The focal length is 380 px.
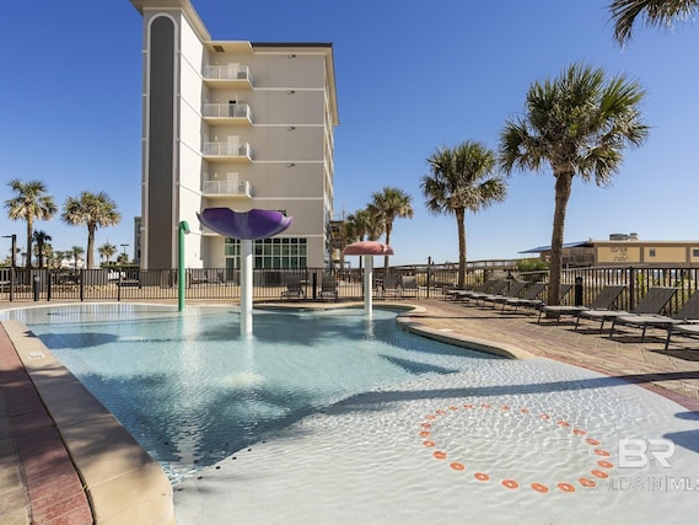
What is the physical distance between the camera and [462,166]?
693 inches

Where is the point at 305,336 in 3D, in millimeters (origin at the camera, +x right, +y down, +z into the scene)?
(-929, 1556, 8119)

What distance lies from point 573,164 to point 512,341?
5.86 meters

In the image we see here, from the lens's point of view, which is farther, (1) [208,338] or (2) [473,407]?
(1) [208,338]

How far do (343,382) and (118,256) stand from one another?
77.7 meters

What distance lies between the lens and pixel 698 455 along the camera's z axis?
254 centimetres

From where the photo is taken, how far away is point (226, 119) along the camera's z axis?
28.4 m

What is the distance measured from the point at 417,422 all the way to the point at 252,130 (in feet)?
97.1

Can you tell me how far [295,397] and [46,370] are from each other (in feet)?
9.08

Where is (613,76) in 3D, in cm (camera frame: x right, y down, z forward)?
(642, -450, 921)

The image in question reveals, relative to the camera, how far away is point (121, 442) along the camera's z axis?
2.45m

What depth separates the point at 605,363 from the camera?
16.4 ft

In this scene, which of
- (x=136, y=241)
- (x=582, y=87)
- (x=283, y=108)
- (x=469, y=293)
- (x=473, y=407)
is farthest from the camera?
(x=136, y=241)

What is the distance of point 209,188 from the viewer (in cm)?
2880

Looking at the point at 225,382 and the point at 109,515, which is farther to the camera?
the point at 225,382

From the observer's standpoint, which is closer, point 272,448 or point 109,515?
point 109,515

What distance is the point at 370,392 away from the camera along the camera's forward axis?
416 centimetres

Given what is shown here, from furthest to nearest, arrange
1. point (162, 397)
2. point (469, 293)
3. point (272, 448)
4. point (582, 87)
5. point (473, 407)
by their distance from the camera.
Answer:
point (469, 293) → point (582, 87) → point (162, 397) → point (473, 407) → point (272, 448)

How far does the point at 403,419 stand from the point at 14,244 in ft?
97.2

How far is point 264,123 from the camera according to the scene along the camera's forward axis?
96.2 ft

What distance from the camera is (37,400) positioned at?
11.1ft

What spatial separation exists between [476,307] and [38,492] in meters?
11.9

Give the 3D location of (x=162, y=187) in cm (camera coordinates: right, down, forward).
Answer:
(-1229, -494, 2554)
